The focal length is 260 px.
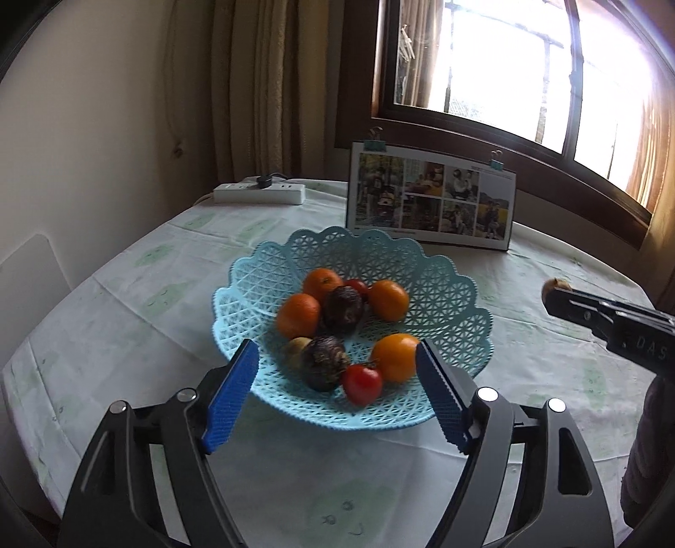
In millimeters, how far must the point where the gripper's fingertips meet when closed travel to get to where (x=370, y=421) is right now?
53

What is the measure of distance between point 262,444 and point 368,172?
1.140 feet

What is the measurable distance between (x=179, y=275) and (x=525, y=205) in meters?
0.89

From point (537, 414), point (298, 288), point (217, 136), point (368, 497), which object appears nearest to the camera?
point (537, 414)

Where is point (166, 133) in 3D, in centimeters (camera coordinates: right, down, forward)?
(-49.3, -41.9, 55.4)

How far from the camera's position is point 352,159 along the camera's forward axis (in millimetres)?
343

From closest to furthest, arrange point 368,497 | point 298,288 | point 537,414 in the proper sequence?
point 537,414 → point 368,497 → point 298,288

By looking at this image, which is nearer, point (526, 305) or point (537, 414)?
point (537, 414)

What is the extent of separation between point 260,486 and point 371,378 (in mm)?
105

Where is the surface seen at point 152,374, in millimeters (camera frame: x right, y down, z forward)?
(-157, 84, 170)

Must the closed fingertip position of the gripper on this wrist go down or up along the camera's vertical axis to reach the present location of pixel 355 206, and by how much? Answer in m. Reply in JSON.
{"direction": "up", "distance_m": 0.136}

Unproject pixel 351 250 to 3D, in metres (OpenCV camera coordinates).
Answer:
(0.017, -0.029, 0.280)

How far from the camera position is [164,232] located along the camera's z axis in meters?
0.37

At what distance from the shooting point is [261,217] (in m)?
0.42

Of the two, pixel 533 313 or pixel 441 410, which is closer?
pixel 441 410

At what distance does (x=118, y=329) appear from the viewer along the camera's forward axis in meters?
0.20

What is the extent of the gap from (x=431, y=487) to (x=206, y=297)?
269mm

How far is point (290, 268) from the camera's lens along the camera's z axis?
25.7 cm

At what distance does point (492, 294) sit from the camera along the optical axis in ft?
0.95

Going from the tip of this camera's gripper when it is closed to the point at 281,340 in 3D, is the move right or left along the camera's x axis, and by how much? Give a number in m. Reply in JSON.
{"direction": "left", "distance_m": 0.045}

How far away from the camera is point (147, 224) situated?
0.61 m

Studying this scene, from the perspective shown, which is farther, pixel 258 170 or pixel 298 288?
pixel 258 170

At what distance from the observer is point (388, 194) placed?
1.178 feet

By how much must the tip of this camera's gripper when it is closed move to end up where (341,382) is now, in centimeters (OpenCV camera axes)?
(0.4, 3.6, 3.3)

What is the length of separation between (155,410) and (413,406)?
14.1cm

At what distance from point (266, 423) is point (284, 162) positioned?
734 mm

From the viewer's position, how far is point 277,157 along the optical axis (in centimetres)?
69.7
